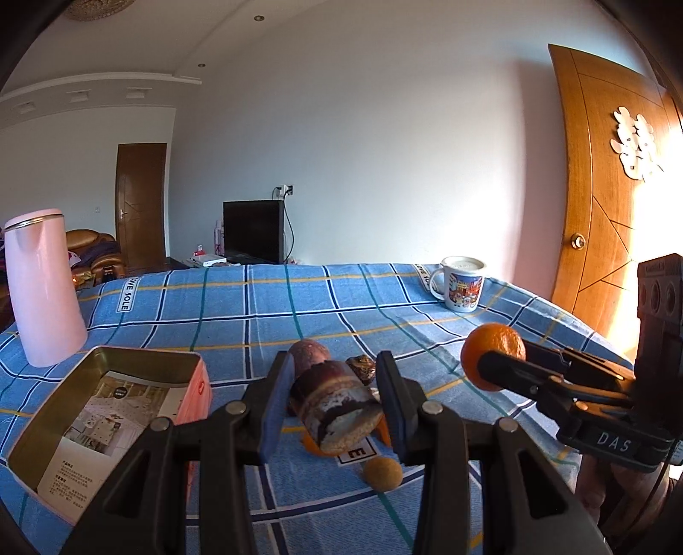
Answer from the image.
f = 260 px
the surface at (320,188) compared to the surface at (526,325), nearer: surface at (526,325)
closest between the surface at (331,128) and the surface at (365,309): surface at (365,309)
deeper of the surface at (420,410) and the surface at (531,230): surface at (531,230)
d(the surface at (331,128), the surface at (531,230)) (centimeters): 127.4
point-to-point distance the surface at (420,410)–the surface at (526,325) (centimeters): 45.6
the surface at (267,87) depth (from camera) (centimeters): 164.8
